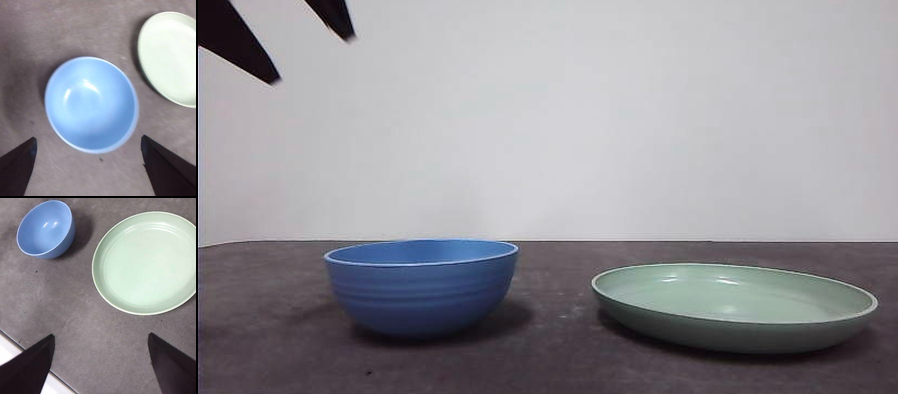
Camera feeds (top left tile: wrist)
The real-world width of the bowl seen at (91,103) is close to 143 millimeters.
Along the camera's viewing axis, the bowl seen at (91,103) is 314 millimeters out.
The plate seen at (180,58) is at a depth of 399 millimeters.
